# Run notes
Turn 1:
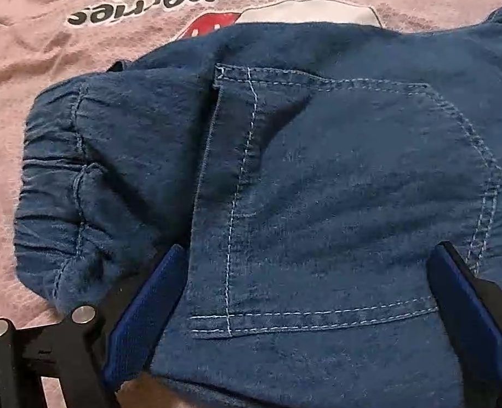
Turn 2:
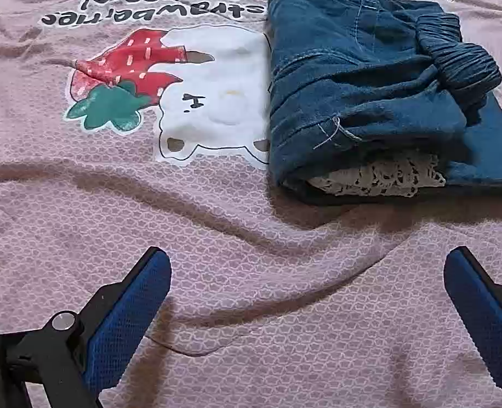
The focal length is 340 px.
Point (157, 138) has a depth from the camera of 0.179 metres.
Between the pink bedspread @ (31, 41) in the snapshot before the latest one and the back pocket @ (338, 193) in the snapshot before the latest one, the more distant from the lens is the pink bedspread.
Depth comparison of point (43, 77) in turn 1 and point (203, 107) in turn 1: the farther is point (43, 77) in turn 1.
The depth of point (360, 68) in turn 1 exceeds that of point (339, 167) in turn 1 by 0.024 metres.
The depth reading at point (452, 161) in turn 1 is 0.114 metres.
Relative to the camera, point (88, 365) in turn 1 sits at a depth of 0.061 metres.
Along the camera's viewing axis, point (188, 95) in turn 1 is 0.105 metres out.
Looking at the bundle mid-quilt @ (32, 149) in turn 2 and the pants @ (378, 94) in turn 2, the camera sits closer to the pants.
